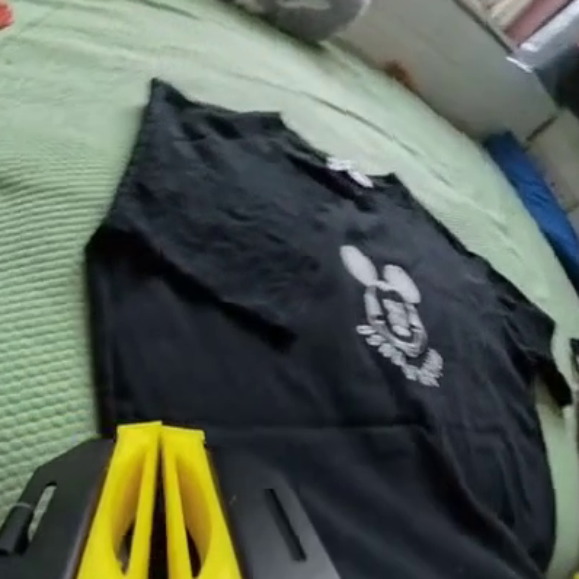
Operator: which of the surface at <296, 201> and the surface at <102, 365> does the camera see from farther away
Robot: The surface at <296, 201>
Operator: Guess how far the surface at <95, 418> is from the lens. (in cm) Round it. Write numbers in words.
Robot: Twenty-one centimetres
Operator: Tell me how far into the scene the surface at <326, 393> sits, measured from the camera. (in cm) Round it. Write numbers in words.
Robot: Thirty-three centimetres
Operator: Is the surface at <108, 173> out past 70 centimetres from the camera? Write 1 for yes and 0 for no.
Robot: 0
